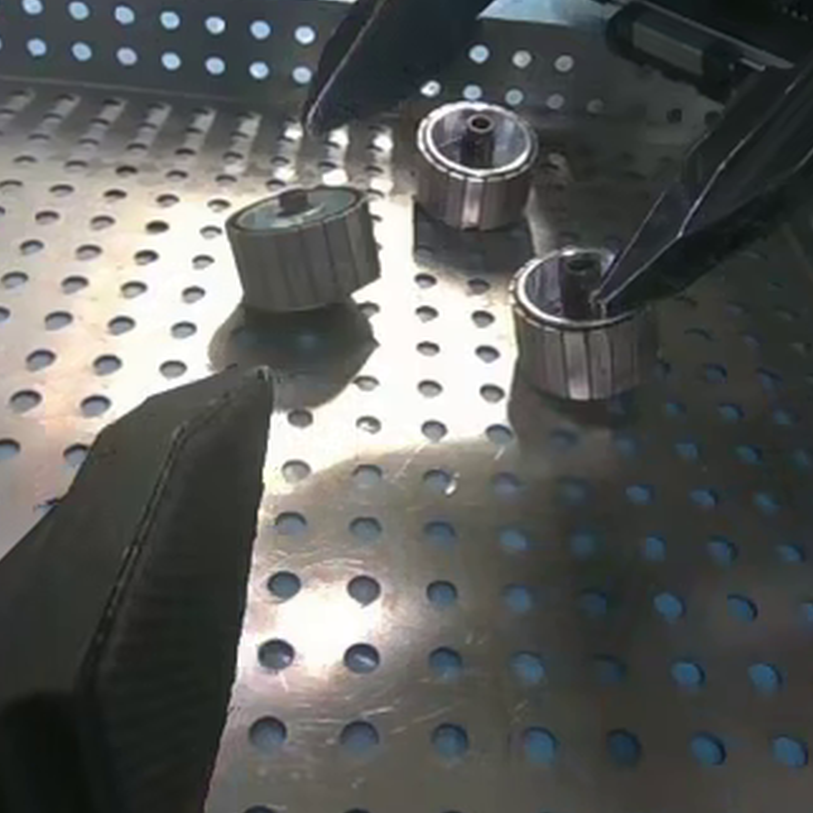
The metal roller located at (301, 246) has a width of 3.5 cm.
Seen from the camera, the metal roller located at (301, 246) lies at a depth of 23.7 cm.
